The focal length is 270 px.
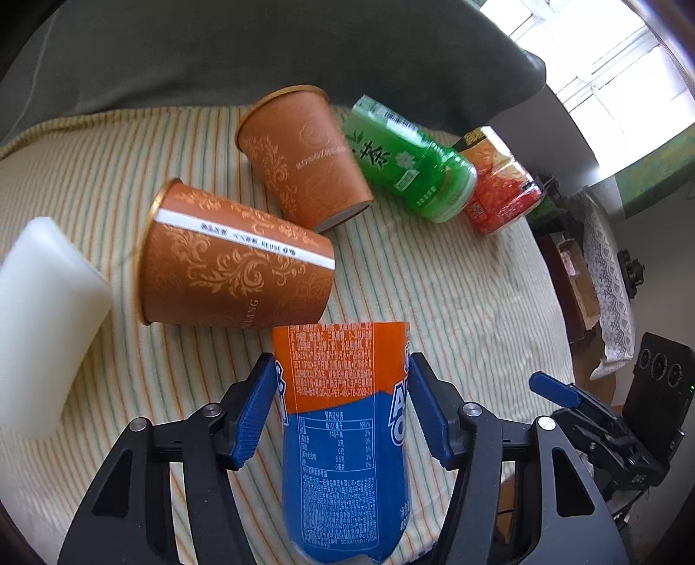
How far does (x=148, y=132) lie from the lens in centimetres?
15.6

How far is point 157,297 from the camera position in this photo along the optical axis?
3.42 inches

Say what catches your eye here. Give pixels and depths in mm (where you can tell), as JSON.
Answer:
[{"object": "grey backrest", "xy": [261, 52]}, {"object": "white block", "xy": [44, 322]}, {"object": "green bottle", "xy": [408, 161], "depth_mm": 184}, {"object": "red-orange bottle", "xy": [500, 187], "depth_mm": 209}, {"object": "striped cushion", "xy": [456, 304], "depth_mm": 220}, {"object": "orange-and-blue Arctic Ocean cup", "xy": [343, 435], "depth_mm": 90}]

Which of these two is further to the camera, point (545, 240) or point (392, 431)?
point (545, 240)

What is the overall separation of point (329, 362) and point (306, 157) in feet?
0.36

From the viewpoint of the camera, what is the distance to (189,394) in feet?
0.41

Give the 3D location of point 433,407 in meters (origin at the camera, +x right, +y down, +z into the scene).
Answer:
(0.031, 0.041, 0.082)

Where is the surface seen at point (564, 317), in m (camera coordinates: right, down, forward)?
(0.601, 0.076, 0.536)

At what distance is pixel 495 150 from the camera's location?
20.7cm

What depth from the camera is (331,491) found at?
0.08 metres

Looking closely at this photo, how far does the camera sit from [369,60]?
0.23 m

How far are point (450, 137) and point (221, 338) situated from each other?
1.347 ft

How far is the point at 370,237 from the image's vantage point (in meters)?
0.21

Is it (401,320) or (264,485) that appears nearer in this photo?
(264,485)

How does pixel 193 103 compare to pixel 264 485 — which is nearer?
pixel 264 485

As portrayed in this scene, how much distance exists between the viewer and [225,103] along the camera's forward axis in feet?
0.68

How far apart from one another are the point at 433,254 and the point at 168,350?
218 mm

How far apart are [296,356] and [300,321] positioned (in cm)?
3.0
